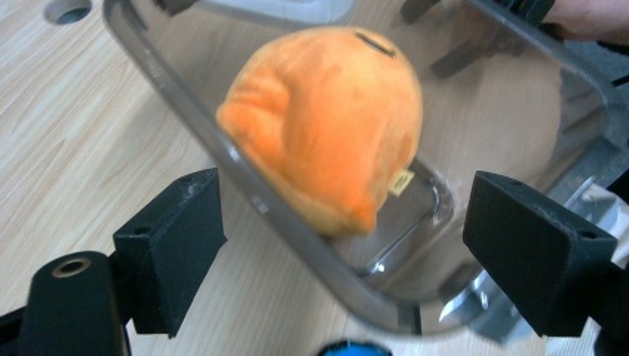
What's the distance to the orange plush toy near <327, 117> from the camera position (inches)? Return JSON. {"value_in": 6.6}
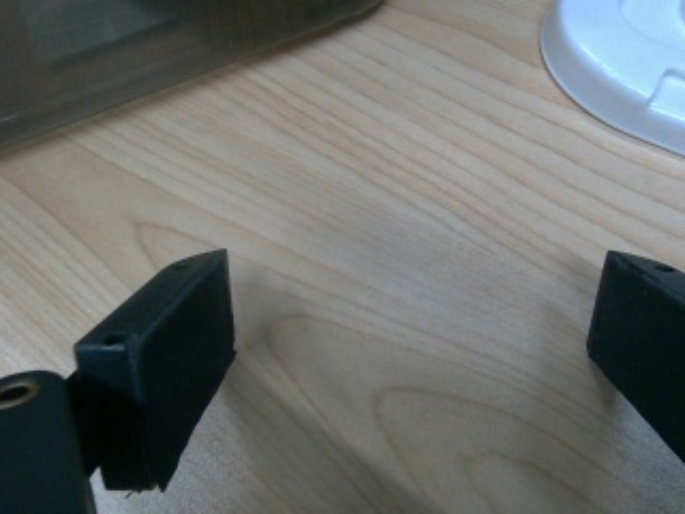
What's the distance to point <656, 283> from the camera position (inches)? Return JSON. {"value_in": 2.8}
